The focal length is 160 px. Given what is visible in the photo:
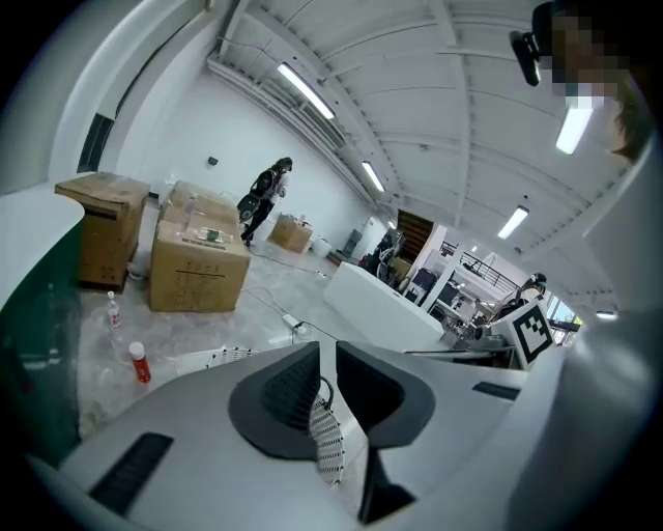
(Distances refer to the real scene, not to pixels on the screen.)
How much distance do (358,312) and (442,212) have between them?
12.348 ft

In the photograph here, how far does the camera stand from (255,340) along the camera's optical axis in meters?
0.906

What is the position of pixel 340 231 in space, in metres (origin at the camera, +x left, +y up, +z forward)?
(-0.543, 1.211, 5.351)

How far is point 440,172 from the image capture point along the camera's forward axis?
85.99 inches

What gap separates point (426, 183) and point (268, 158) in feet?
11.065

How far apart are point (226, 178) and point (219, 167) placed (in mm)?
260

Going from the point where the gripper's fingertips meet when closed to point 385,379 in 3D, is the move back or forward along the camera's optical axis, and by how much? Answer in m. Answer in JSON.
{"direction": "back", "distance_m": 0.056}

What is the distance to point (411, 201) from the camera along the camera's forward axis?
12.876ft

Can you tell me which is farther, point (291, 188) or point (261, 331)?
point (291, 188)

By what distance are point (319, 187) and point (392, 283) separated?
3.193 meters

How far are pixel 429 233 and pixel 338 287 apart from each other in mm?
3939

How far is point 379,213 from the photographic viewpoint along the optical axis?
5.747m

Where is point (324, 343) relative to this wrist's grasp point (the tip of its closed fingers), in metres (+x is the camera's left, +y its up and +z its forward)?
(0.007, -0.598, 1.124)

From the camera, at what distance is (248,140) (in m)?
2.333

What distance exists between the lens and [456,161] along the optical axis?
1708mm

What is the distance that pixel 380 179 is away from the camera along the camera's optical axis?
3576 mm

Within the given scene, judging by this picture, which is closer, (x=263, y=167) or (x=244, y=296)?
(x=244, y=296)

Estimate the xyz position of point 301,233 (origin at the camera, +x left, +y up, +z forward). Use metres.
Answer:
(0.501, 0.719, 3.378)

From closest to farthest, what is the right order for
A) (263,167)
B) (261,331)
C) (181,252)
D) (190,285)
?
(181,252) < (190,285) < (261,331) < (263,167)

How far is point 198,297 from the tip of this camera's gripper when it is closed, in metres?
0.993

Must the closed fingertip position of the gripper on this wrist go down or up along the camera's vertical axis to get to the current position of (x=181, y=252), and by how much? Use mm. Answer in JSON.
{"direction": "up", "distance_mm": 121}

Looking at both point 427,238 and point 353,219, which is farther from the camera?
point 353,219

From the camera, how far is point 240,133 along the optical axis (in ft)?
7.138

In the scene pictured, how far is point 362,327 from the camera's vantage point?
68.82 inches

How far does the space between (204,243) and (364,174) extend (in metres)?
4.442

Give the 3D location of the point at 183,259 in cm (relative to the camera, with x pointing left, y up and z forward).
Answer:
(69.4, 3.3, 61.7)

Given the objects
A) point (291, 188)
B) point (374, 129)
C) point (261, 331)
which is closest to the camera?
point (261, 331)
